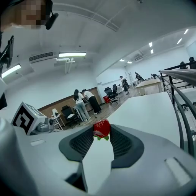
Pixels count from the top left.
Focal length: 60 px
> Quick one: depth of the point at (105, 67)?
3.08 meters
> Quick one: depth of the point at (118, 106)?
2.83 meters
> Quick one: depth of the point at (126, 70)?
6.12 meters
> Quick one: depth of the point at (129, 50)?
1.81 meters
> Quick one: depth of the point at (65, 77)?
3.05 meters
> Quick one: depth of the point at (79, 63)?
3.16 meters
